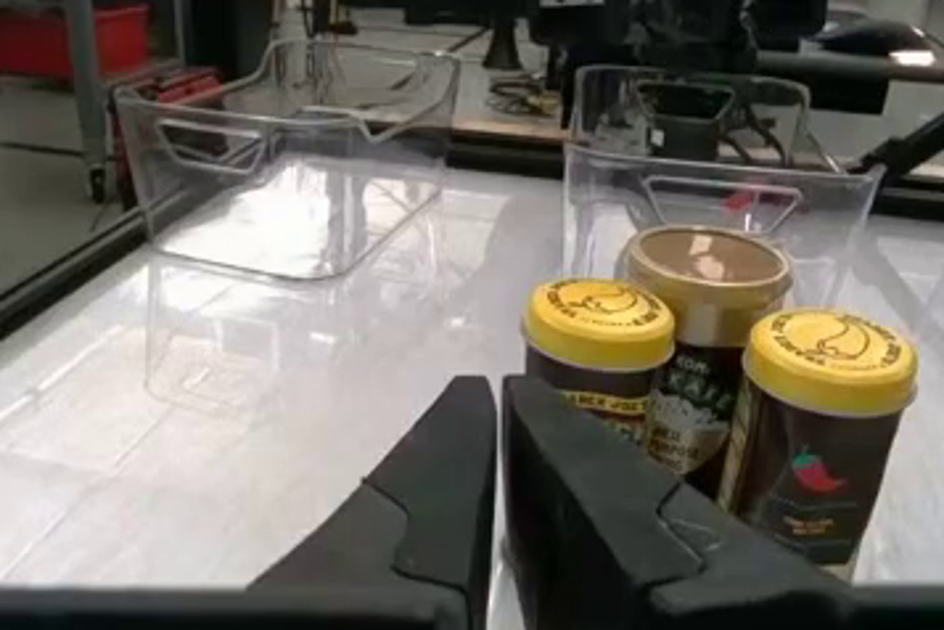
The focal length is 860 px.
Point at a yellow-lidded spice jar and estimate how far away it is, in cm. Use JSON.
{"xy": [598, 326], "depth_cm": 26.5}
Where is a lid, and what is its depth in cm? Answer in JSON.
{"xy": [831, 361], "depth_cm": 25.0}
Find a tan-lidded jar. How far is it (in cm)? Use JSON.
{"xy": [715, 273], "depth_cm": 30.4}
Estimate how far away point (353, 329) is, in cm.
49.5
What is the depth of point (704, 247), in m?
0.322
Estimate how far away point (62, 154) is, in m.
3.616
